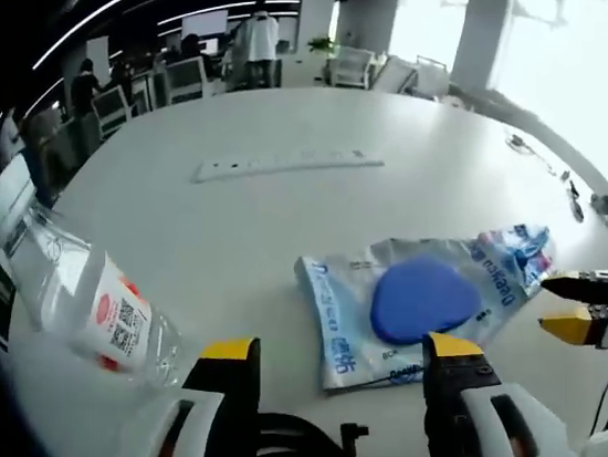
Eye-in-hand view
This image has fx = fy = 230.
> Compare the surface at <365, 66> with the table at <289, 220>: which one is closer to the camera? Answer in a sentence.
Comparing the surface at <365, 66> with the table at <289, 220>, the nearer to the camera is the table at <289, 220>.
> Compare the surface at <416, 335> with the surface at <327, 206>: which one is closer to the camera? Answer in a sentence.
Comparing the surface at <416, 335> with the surface at <327, 206>, the nearer to the camera is the surface at <416, 335>.
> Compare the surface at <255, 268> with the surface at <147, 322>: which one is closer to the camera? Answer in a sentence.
Comparing the surface at <255, 268> with the surface at <147, 322>, the nearer to the camera is the surface at <147, 322>.
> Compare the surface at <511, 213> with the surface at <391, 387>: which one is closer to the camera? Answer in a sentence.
Comparing the surface at <511, 213> with the surface at <391, 387>, the nearer to the camera is the surface at <391, 387>.
